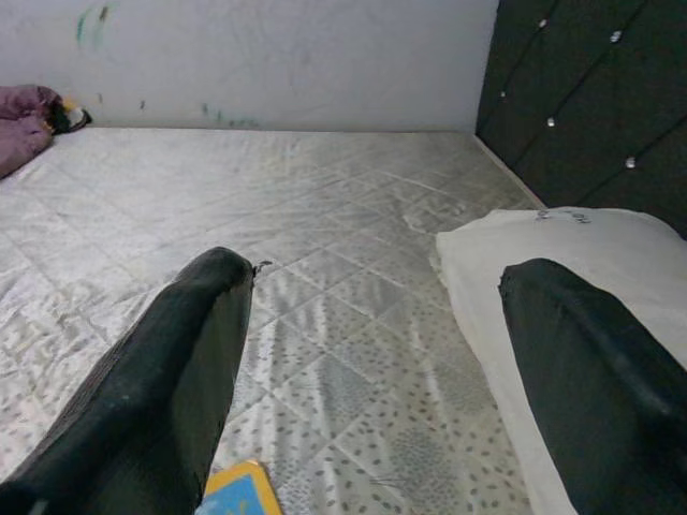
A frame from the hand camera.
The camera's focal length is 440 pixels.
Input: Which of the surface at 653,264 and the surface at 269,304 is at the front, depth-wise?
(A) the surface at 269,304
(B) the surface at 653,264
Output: (B)
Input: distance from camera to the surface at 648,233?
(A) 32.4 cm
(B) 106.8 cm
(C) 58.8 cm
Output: (C)
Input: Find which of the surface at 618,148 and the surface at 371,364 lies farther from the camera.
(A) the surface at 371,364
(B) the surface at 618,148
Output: (B)
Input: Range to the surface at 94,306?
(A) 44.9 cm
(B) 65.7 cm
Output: (B)
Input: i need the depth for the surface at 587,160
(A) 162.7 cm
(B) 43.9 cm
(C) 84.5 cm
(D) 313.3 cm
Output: (C)
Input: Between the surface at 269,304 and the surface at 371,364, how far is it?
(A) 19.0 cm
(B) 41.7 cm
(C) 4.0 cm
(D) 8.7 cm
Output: (A)
